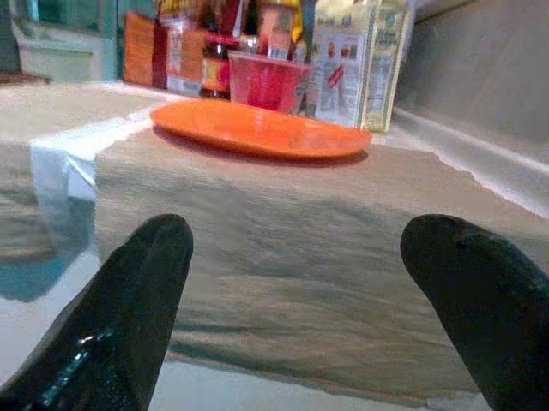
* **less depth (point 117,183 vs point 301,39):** point 117,183
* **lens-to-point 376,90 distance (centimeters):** 54
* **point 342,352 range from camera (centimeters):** 29
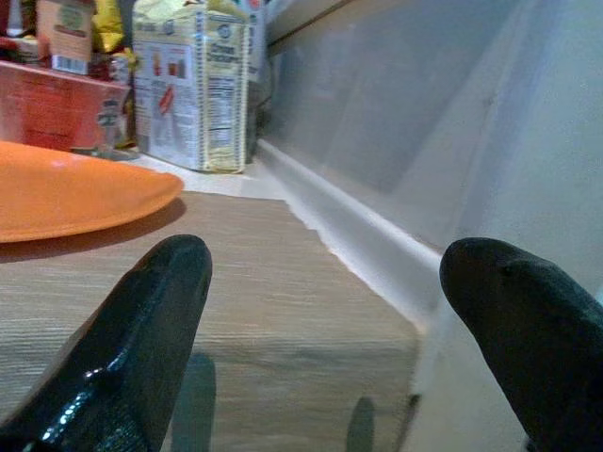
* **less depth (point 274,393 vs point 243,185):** point 274,393
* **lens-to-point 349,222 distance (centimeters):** 28
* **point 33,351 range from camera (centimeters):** 13
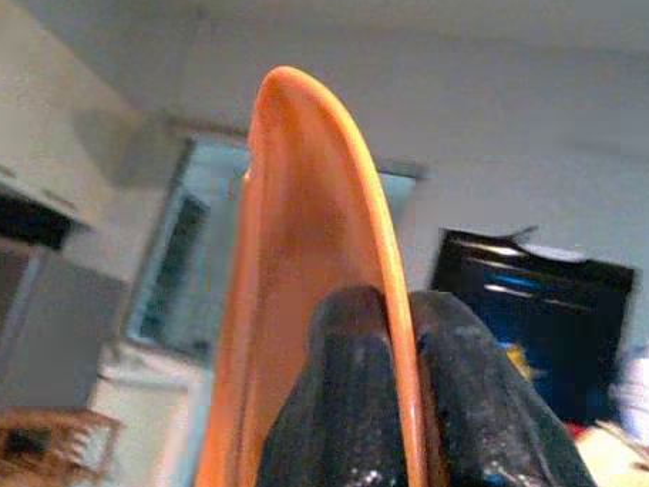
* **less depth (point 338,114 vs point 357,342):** point 357,342
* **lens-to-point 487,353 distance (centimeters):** 7
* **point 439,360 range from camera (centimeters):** 7
